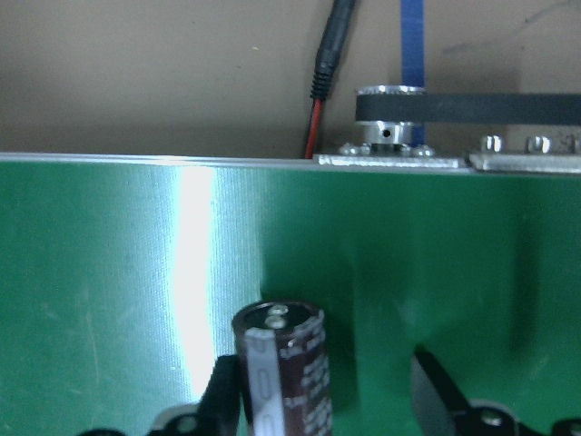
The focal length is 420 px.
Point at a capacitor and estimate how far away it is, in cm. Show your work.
Position in the image: (283, 358)
Edge pixels: (243, 374), (327, 365)
Span in the image = √((327 − 243)² + (374 − 365)²) = 84 px
Actual span ≈ 2.7 cm
Depth = focal length × actual span / span in the image = 420 × 2.7 / 84 = 13.5 cm
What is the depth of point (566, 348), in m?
0.143
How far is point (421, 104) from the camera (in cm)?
15.5
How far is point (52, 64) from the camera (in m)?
0.230
